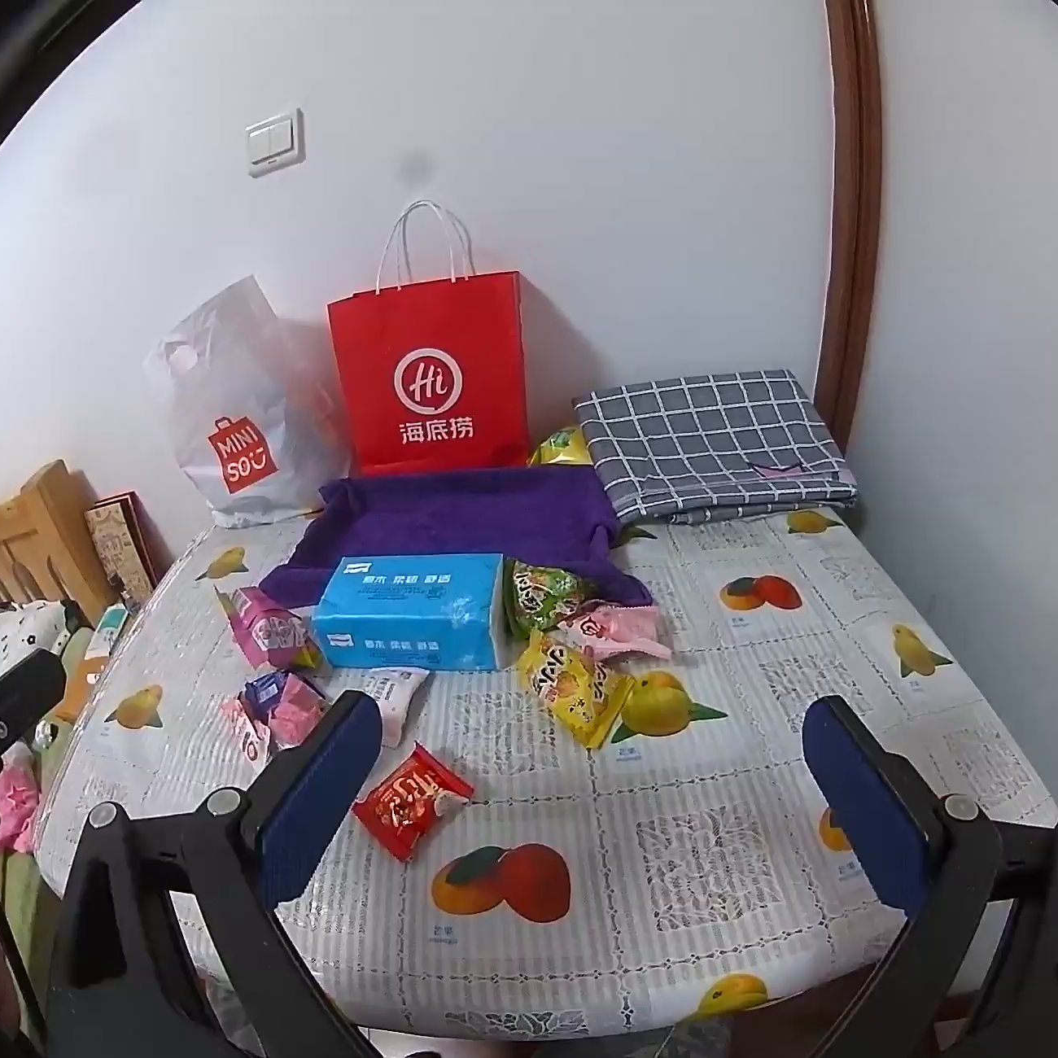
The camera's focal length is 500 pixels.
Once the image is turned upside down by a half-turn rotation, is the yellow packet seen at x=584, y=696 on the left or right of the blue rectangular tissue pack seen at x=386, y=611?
left
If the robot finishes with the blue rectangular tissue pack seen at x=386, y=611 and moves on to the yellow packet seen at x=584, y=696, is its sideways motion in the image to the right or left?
right
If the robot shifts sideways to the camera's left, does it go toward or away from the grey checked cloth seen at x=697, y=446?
away from
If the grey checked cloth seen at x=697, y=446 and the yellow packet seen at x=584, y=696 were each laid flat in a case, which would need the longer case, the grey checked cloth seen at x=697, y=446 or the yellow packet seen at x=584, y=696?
the grey checked cloth
